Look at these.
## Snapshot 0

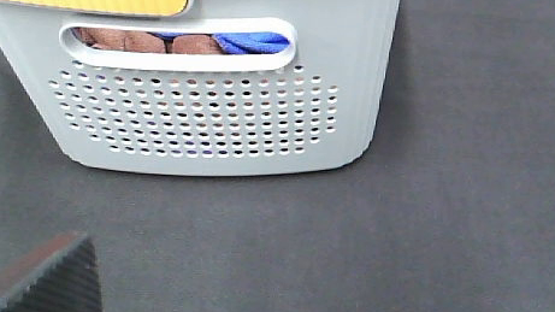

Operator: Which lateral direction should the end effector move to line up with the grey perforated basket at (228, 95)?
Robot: left
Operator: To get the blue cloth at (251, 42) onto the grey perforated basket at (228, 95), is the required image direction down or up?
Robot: down
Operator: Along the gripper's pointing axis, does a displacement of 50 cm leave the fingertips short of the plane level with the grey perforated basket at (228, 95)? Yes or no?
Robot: no
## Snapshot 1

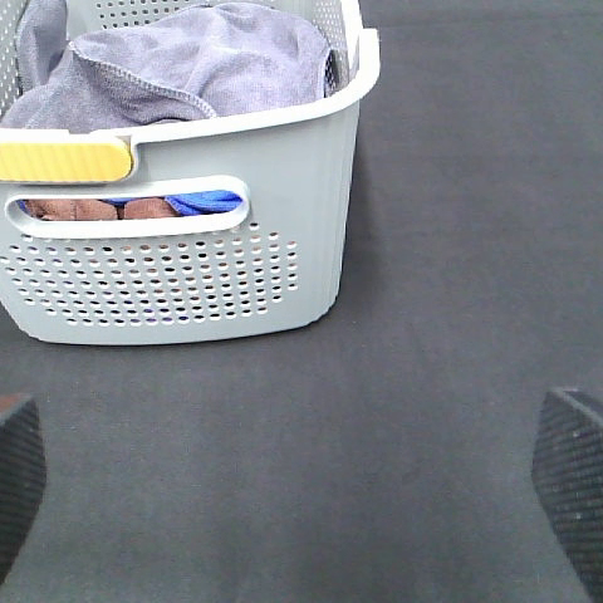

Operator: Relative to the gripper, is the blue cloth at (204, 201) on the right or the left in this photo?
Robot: left
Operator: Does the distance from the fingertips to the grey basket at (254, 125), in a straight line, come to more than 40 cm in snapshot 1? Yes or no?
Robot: no
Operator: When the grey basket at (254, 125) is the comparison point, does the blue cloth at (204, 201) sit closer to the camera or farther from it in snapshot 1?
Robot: farther
